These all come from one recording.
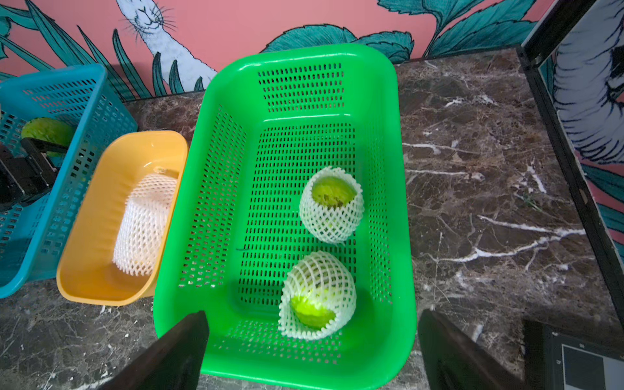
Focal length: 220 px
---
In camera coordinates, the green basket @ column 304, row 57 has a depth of 31.1 centimetres.
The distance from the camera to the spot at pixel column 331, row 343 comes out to 22.7 centimetres.
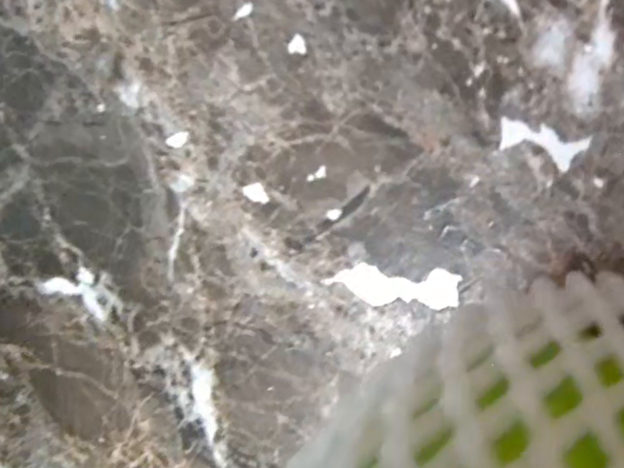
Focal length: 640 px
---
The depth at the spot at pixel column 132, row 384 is 19.8 centimetres.
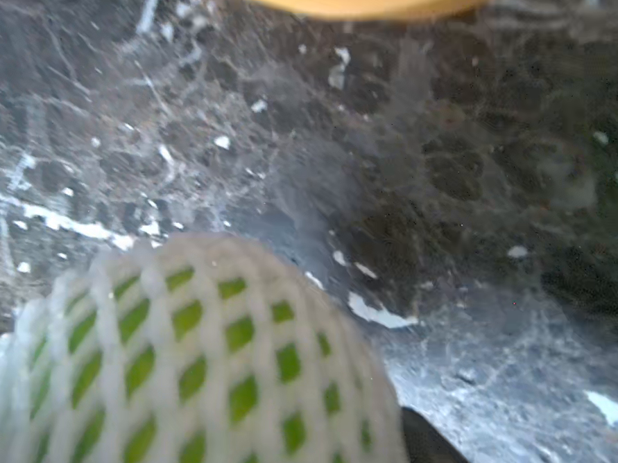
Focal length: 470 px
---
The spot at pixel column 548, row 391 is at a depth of 15.7 centimetres.
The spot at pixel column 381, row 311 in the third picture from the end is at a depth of 22.7 centimetres.
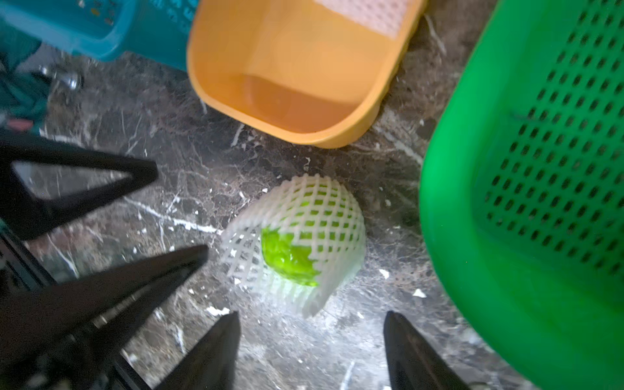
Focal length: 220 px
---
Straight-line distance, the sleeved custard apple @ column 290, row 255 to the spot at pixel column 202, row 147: 18.7 centimetres.
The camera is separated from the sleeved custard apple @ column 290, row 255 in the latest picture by 13.0 centimetres.
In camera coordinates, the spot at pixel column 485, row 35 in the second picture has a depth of 12.6 centimetres.
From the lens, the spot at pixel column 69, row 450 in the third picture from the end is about 21.7 centimetres away.
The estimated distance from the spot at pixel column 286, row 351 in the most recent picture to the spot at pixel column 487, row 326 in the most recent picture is 18.3 centimetres.
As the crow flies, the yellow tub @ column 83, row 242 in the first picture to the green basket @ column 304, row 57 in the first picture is 42.0 centimetres.
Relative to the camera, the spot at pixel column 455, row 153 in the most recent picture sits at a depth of 8.0 centimetres.
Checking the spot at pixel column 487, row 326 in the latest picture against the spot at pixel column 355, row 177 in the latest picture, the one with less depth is the spot at pixel column 487, row 326 in the latest picture.
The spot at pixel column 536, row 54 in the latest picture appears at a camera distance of 14.0 centimetres.
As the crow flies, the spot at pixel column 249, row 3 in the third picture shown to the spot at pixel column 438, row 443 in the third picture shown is 14.2 centimetres.
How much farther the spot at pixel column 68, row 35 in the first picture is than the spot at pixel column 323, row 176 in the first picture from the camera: 14.1 centimetres.
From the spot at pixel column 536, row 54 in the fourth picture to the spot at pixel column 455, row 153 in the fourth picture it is 13.1 centimetres.
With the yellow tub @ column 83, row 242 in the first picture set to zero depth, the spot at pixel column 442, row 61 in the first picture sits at 5.0 centimetres.
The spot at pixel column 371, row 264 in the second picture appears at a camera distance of 14.7 centimetres.
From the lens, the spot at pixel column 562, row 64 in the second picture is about 11.7 centimetres away.
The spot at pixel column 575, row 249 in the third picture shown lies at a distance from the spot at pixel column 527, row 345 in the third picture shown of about 2.8 centimetres.
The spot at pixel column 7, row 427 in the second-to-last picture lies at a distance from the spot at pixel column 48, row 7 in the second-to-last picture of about 21.3 centimetres.
